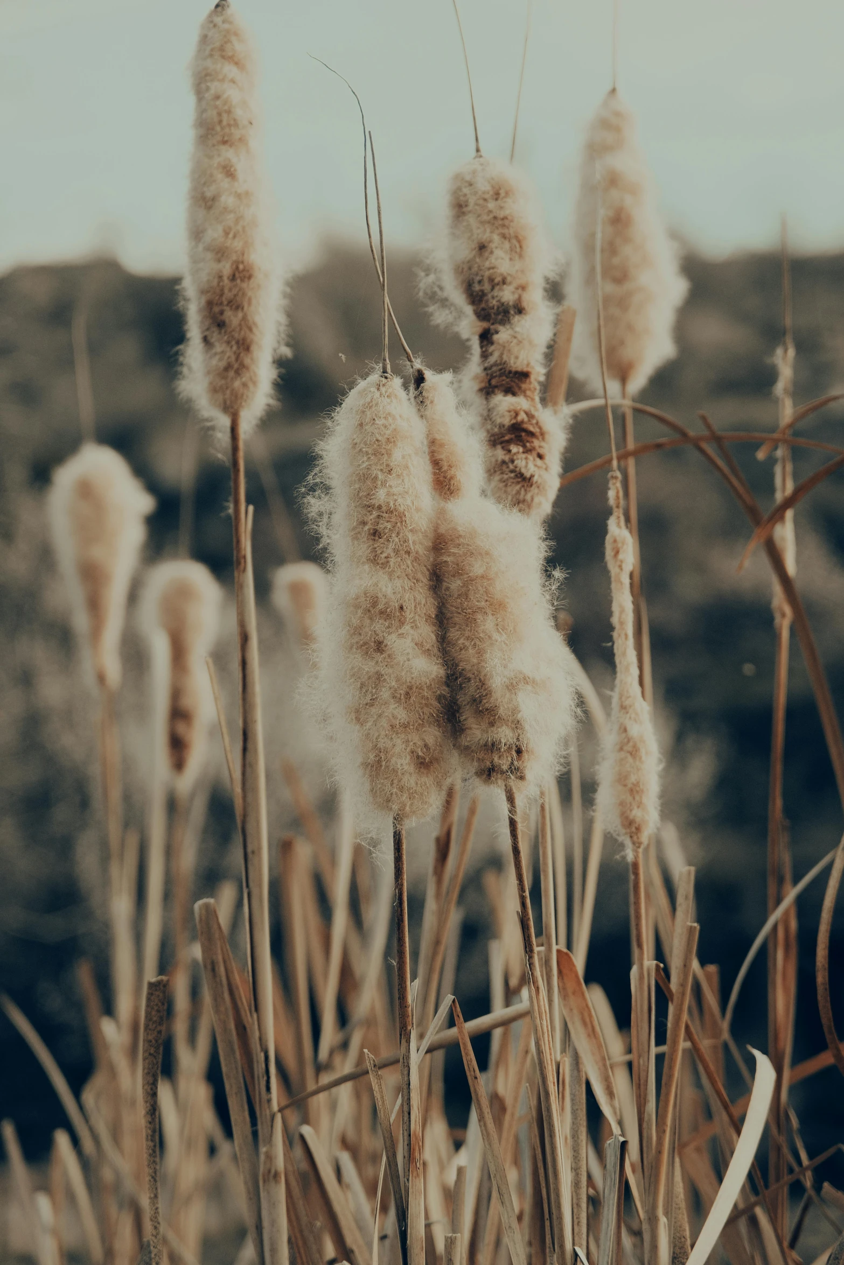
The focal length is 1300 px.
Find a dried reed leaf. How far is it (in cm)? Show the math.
Position in the image: (389, 1151)
Edge pixels: (366, 1050), (404, 1260)
Span in the image = √((404 - 366)² + (1260 - 1050)²) = 213 px
Physical span ≈ 7.8 cm
Distance from the camera = focal length × physical span / span in the image = 1300 × 7.8 / 213 = 47.6 cm
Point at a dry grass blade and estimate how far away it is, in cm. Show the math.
Position in the image: (337, 935)
Edge pixels: (321, 1061), (349, 814)
Span in the image = √((349 - 321)² + (1061 - 814)²) = 249 px
Physical span ≈ 14.1 cm
Distance from the camera = focal length × physical span / span in the image = 1300 × 14.1 / 249 = 73.6 cm
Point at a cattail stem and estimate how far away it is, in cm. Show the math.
Position in the image: (251, 788)
Edge pixels: (236, 414), (266, 1143)
Span in the image = √((266 - 236)² + (1143 - 414)²) = 730 px
Physical span ≈ 26.9 cm
Distance from the camera = focal length × physical span / span in the image = 1300 × 26.9 / 730 = 47.9 cm
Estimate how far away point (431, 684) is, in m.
0.443
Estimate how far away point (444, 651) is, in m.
0.452
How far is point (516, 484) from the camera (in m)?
0.492
